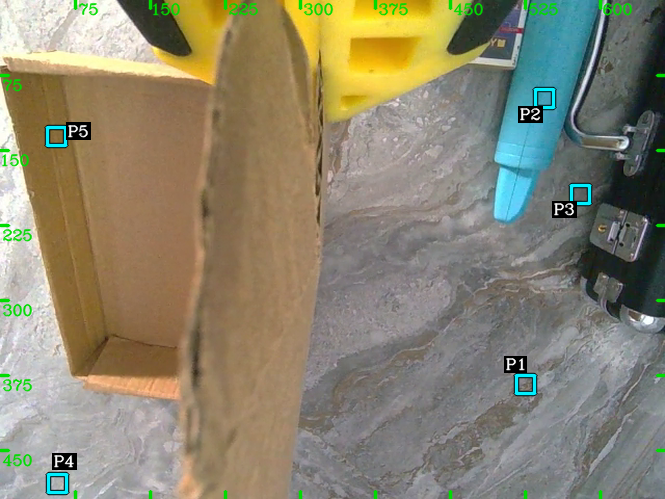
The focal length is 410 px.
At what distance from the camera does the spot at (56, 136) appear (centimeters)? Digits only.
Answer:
22.0
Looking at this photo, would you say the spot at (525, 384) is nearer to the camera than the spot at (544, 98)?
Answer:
No.
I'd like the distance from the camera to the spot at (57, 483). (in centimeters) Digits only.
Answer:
35.1
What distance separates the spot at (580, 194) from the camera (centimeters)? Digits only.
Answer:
26.7
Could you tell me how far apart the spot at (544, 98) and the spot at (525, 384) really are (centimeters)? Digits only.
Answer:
21.3
